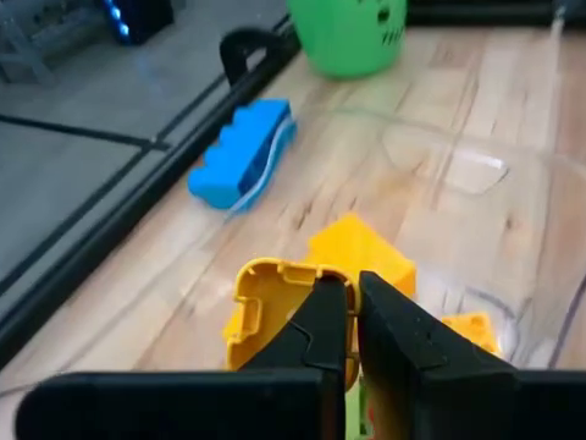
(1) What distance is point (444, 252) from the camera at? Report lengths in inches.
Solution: about 10.7in
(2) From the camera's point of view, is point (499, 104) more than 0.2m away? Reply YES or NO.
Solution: YES
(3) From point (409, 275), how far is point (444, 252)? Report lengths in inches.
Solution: about 2.3in
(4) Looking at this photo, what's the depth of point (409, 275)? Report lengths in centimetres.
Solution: about 23.0cm
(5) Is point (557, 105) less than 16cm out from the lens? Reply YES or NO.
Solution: NO
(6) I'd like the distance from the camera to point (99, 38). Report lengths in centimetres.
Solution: about 370.5cm
